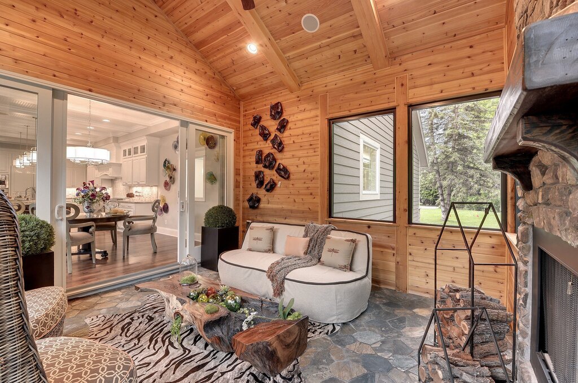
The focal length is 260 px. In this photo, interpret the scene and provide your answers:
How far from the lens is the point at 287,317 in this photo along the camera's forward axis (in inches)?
77.7

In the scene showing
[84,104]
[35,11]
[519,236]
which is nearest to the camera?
[519,236]

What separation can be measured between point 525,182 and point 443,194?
1.93 m

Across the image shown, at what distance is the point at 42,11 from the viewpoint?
9.53 ft

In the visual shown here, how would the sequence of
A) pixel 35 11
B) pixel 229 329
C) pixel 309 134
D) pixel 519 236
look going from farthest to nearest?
pixel 309 134 → pixel 35 11 → pixel 229 329 → pixel 519 236

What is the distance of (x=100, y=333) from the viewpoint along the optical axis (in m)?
2.36

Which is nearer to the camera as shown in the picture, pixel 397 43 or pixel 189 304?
pixel 189 304

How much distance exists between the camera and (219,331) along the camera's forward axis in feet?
6.43

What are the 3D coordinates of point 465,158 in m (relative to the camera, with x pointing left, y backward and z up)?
(-2.11, -3.12, 0.40)

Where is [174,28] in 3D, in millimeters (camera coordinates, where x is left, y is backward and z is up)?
(1861, -4246, 2652)

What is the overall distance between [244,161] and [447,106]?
3527mm

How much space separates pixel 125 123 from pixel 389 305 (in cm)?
728

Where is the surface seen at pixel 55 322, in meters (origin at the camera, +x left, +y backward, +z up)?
(1.63, -1.82, -0.91)

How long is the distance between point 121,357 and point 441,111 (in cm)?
386

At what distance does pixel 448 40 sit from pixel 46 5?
4659 millimetres

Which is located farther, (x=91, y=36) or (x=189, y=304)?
(x=91, y=36)

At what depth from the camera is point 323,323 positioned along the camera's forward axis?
100 inches

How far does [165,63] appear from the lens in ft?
13.4

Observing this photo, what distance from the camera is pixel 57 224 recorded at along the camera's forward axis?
3.03m

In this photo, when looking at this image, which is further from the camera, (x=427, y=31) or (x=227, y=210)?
(x=227, y=210)

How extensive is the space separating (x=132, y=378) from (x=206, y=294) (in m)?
1.04

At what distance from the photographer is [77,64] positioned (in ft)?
10.4

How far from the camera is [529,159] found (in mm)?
1411
